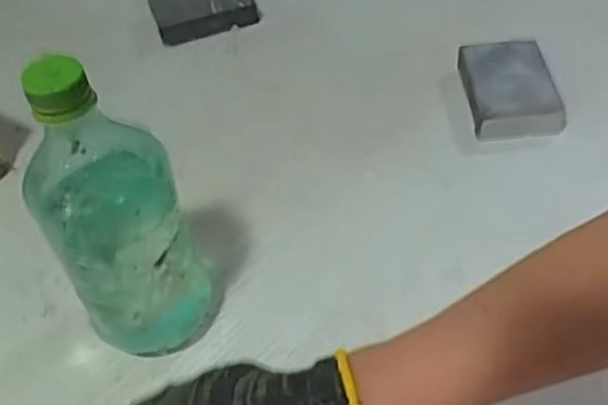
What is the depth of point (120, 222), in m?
0.380
